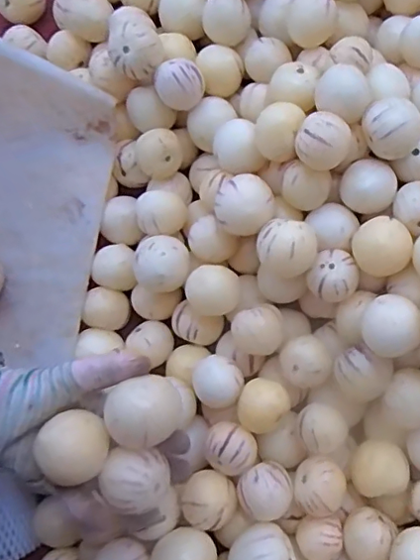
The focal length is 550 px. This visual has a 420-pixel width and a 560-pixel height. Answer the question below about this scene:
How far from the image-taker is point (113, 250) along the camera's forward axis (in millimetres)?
562

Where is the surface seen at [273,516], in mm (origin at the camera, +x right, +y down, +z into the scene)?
(55, 201, 472)

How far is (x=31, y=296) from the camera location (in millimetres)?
562

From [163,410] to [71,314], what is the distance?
0.183 metres

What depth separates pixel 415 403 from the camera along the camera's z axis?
46.5cm

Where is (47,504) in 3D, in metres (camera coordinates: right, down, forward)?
(-0.148, 0.207, 0.532)

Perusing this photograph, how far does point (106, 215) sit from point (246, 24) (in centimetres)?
23.8

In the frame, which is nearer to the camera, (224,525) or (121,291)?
(224,525)

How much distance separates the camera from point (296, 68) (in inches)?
19.95

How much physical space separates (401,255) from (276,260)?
4.18 inches

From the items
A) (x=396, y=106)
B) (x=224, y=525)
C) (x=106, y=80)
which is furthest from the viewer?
(x=106, y=80)

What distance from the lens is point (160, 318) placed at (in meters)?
0.558

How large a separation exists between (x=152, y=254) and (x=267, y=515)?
0.809 feet

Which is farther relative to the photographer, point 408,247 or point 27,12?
point 27,12

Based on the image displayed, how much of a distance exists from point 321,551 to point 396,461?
9.9cm

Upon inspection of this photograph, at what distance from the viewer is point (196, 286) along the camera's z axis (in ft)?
1.644

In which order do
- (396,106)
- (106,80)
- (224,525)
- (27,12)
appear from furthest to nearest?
1. (27,12)
2. (106,80)
3. (224,525)
4. (396,106)

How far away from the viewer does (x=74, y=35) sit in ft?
1.966

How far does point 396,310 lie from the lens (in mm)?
436

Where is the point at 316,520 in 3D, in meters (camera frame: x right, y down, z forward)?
(0.093, 0.209, 0.479)

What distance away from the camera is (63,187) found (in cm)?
56.8

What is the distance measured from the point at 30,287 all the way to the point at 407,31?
0.435 meters

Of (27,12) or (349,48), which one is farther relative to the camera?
(27,12)
